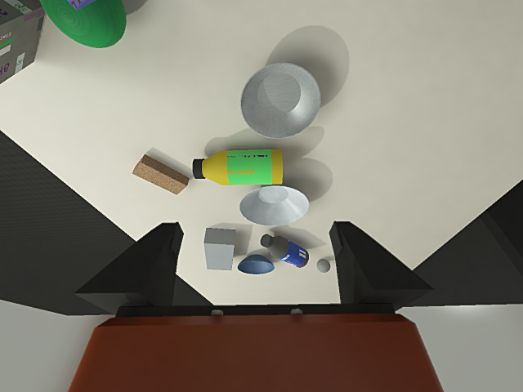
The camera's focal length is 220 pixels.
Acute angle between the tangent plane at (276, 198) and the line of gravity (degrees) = 90
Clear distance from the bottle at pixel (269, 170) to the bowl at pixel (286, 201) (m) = 0.007
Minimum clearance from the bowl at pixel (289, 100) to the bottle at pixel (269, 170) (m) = 0.026
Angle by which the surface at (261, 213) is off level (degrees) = 42
